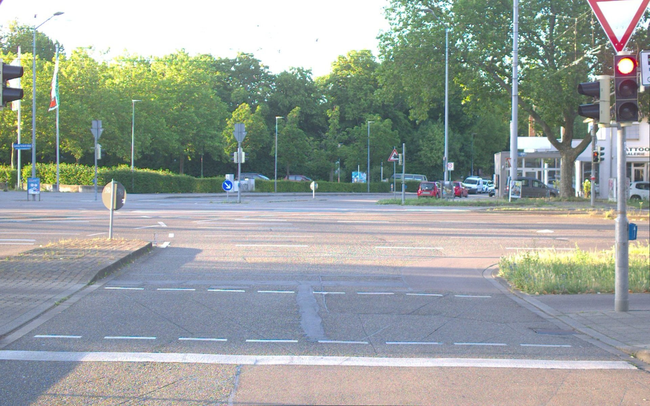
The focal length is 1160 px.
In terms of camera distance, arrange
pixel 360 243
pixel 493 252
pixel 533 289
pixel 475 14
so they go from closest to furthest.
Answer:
pixel 533 289, pixel 493 252, pixel 360 243, pixel 475 14

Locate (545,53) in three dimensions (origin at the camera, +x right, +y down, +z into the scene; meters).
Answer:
(13.13, -8.49, 68.36)

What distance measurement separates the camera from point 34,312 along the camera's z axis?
515 inches

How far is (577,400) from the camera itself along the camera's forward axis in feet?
28.2

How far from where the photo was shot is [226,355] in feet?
34.6

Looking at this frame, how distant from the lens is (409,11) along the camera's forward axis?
224 ft

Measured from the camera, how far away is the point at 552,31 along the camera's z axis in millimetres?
69686

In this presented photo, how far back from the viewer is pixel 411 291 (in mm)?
16653

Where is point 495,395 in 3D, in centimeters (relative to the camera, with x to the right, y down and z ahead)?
(130, 146, 871)

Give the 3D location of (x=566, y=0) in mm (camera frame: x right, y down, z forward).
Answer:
(13258, -10733, 63233)

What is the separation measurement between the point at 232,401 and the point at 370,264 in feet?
42.2

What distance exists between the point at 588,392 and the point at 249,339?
3.91m

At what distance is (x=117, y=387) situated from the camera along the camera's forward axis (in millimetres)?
8784

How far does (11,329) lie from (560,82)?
54220mm

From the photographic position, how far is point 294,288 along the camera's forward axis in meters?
16.5

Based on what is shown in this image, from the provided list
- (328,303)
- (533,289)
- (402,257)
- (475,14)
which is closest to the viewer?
(328,303)

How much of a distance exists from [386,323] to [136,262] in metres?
7.83

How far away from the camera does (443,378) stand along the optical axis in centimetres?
948

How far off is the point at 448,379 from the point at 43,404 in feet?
10.7

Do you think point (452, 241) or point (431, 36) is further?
point (431, 36)

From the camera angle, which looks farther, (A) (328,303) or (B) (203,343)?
(A) (328,303)

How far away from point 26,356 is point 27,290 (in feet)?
17.4

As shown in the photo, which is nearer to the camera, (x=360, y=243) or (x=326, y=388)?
(x=326, y=388)
